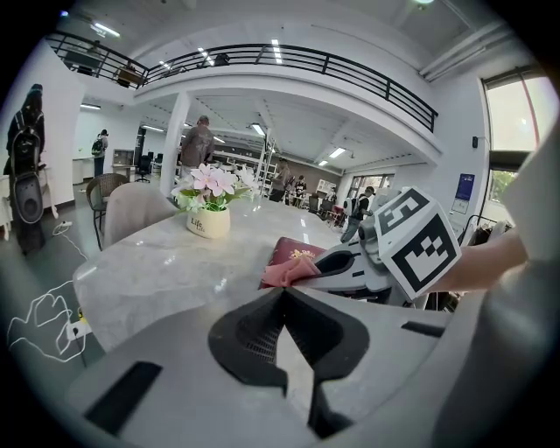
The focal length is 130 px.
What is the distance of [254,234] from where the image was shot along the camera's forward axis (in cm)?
44.4

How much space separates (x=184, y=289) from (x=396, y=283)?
0.923 ft

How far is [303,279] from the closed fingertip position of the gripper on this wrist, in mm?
69

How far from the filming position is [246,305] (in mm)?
71

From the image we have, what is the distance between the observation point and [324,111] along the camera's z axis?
2259mm

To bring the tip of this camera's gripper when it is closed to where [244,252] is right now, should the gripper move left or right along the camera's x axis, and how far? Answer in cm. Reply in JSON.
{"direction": "left", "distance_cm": 10.1}

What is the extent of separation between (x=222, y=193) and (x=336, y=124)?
3.564 meters

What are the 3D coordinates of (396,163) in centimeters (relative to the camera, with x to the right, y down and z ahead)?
(318.9, -162.5, 274.4)

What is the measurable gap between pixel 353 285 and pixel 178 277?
0.270 metres

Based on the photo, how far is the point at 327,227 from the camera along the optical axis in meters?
0.844

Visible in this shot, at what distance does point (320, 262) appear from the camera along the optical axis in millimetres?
185

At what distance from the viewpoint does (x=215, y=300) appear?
0.182 metres

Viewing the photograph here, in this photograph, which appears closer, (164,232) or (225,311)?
(225,311)

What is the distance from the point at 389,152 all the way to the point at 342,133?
4.740ft

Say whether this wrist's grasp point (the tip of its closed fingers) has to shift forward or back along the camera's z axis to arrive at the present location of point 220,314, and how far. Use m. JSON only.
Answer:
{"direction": "back", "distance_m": 0.053}

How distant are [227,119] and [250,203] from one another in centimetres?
461.2

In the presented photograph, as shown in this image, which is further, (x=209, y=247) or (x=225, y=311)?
(x=209, y=247)

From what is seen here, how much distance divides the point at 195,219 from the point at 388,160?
479.6 cm

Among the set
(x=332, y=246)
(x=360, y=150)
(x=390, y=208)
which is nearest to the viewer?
(x=390, y=208)

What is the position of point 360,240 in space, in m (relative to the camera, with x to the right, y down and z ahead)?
(0.109, 0.025, 0.164)

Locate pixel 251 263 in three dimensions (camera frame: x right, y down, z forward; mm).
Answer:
(-68, 98, 299)

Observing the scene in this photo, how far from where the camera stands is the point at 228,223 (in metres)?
0.392

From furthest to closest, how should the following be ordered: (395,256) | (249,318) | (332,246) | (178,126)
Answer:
(178,126)
(332,246)
(395,256)
(249,318)

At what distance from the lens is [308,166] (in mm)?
4583

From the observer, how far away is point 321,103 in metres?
1.689

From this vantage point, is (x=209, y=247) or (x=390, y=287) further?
(x=209, y=247)

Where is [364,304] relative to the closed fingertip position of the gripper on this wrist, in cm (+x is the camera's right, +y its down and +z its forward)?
(4.2, -0.5, -4.6)
